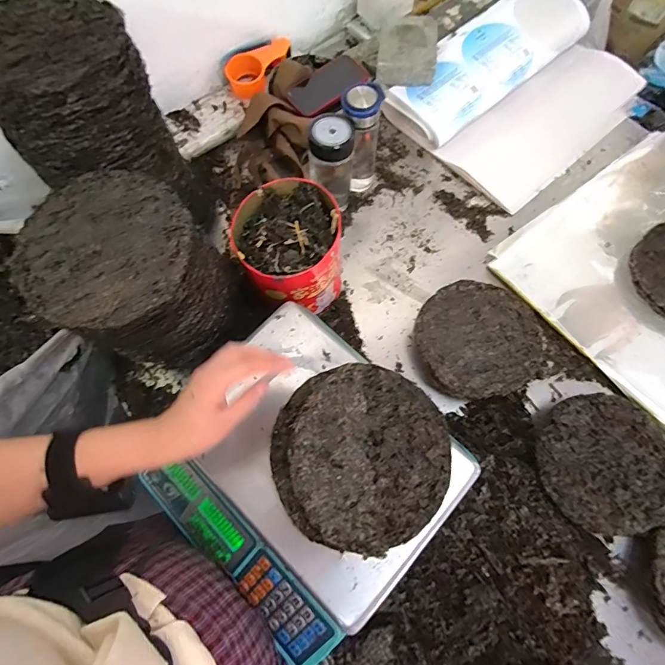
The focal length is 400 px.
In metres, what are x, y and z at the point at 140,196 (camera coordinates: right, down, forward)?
(-0.235, -0.166, 0.484)

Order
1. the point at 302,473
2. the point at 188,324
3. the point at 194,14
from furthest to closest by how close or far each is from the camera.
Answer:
the point at 194,14, the point at 188,324, the point at 302,473

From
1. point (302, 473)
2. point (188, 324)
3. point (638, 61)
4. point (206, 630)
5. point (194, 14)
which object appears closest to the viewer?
point (206, 630)

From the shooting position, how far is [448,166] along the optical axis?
2.735 ft

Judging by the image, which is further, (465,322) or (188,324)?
(465,322)

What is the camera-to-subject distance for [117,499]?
1.260 ft

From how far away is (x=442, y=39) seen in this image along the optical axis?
0.90 meters

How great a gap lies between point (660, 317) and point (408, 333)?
42.9 cm

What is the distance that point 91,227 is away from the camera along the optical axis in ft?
1.56

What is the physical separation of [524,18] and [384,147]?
0.44 meters

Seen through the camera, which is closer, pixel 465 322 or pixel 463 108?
pixel 465 322

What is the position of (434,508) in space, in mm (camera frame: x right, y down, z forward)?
(110, 189, 426)

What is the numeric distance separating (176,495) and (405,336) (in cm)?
43.3

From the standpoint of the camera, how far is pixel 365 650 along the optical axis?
532mm

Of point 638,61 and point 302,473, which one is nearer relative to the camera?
point 302,473

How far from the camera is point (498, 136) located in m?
0.85

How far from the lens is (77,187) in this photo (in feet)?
1.60

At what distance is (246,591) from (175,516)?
13.1 centimetres

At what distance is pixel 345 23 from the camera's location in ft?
3.17

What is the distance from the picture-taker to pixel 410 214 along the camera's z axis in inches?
31.26

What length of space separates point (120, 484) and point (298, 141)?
694 millimetres

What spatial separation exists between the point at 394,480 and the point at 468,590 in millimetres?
229

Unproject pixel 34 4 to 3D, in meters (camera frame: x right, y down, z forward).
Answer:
(-0.400, -0.440, 0.530)
